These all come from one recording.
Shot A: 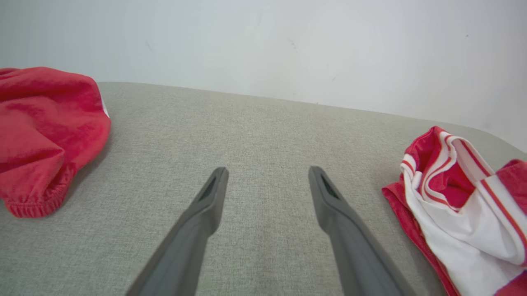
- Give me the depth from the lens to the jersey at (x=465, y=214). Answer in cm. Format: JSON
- {"value_cm": 15.9}
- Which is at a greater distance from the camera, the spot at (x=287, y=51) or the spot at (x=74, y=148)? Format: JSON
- {"value": "spot at (x=287, y=51)"}
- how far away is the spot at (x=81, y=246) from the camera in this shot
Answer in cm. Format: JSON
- {"value_cm": 14.2}
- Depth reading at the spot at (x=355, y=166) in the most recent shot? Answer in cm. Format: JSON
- {"value_cm": 24.6}
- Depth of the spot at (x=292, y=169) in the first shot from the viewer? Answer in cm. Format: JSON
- {"value_cm": 22.6}
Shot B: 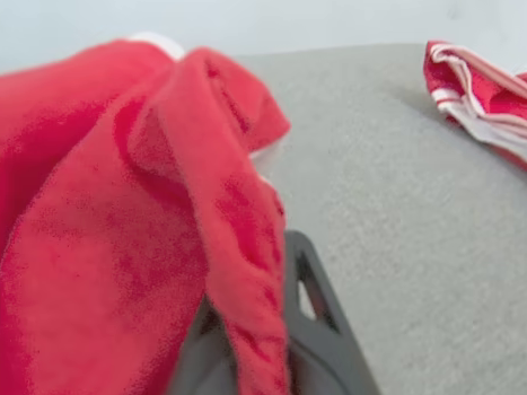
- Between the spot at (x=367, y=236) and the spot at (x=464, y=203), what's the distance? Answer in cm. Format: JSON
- {"value_cm": 8.0}
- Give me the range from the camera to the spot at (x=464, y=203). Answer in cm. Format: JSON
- {"value_cm": 31.6}
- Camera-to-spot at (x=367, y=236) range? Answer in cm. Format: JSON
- {"value_cm": 26.9}
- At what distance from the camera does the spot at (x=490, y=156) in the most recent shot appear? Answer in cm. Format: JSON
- {"value_cm": 37.2}
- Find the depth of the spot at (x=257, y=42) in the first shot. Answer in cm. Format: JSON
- {"value_cm": 58.5}
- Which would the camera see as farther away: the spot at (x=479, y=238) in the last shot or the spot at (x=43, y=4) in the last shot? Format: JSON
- {"value": "spot at (x=43, y=4) in the last shot"}
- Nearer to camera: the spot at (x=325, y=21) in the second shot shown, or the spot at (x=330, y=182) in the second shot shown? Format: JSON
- {"value": "spot at (x=330, y=182) in the second shot shown"}
